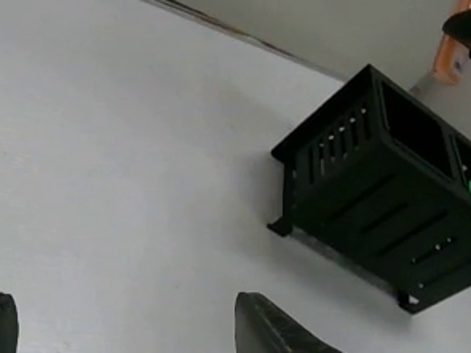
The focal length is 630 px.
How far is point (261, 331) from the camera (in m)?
0.115
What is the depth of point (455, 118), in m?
0.871
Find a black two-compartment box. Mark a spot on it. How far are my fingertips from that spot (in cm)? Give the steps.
Where the fingertips would meet: at (123, 305), depth ≈ 14.9 cm
Black two-compartment box: at (379, 171), depth ≈ 48.5 cm
Ahead = object depth − fingertip depth = 48.5 − 14.9 = 33.6 cm
Right of the fingertips ≈ 18.6 cm
Down from the fingertips ≈ -6.7 cm
Distance = √(ahead² + right² + down²) = √(33.6² + 18.6² + (-6.7)²) = 39.0 cm
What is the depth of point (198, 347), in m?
0.437
